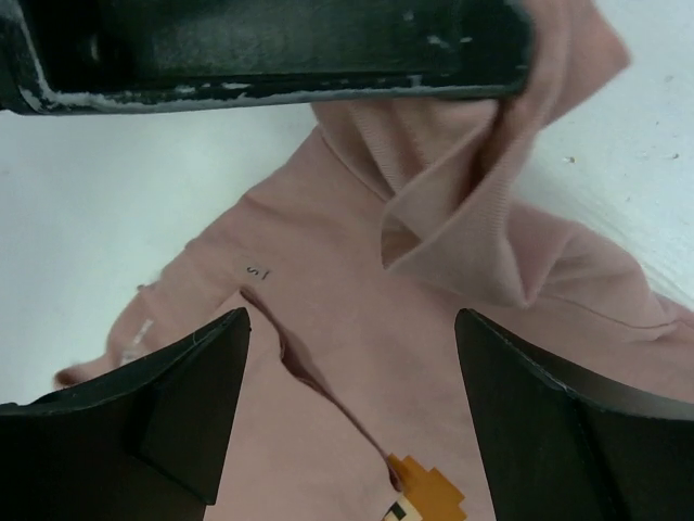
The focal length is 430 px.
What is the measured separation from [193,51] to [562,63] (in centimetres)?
6.6

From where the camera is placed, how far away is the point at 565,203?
0.20 m

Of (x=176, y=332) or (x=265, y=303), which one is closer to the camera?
(x=265, y=303)

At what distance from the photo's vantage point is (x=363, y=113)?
0.10 metres

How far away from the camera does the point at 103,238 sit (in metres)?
0.32

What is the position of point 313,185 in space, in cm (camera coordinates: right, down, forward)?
(-2.4, -4.8, 24.8)

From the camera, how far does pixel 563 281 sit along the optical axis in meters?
0.20

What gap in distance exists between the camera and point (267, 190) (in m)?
0.26

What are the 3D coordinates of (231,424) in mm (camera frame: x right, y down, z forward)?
(-37, 47, 128)

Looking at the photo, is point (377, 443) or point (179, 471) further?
point (377, 443)

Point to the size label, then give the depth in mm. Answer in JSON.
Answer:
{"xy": [255, 271], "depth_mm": 264}

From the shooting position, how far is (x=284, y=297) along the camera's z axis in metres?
0.26

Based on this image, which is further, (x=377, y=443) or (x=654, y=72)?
(x=377, y=443)

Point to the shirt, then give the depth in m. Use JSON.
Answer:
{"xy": [347, 413], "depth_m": 0.250}

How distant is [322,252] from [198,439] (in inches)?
6.15

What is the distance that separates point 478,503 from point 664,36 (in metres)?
0.24

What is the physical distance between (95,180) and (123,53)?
0.956 feet

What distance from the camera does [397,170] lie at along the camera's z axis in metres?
0.10

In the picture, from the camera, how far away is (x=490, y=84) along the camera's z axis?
2.94 inches
